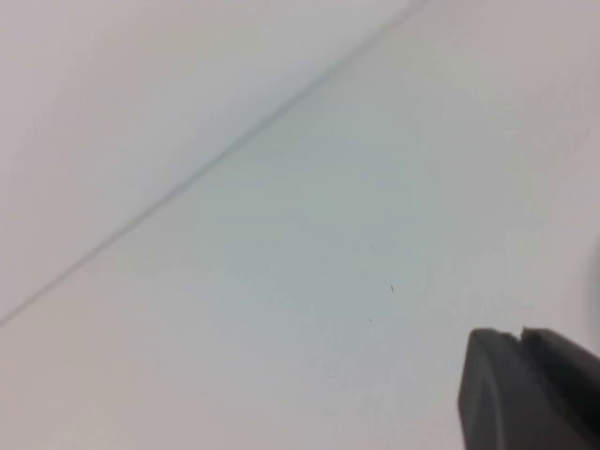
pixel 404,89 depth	0.511 meters.
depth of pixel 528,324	0.418 meters.
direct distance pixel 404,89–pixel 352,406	0.276 meters.
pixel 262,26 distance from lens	0.475 meters.
